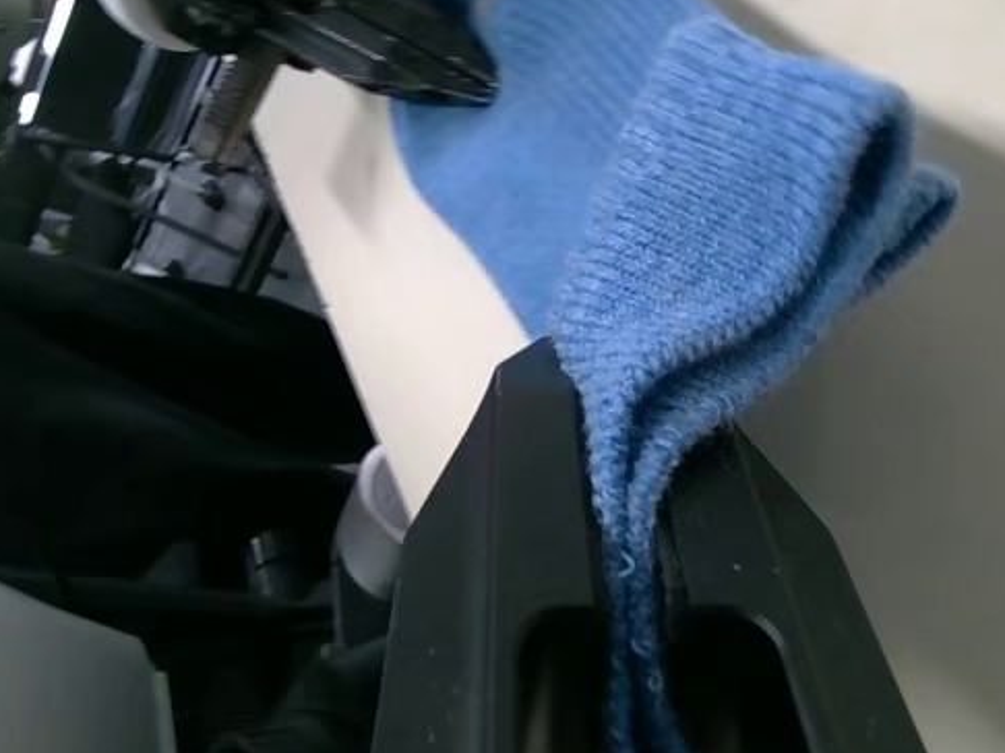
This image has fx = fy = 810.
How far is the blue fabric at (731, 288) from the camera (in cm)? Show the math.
Actual span ≈ 4.6 cm
Endpoints: (559, 348), (950, 213)
Apparent span = sqrt((950 - 559)^2 + (348 - 213)^2) = 414 px
Distance from the camera = focal length * actual span / apparent span = 810 * 4.6 / 414 = 9.0 cm
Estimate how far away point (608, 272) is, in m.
0.086
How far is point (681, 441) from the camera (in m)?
0.069
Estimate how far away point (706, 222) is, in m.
0.082
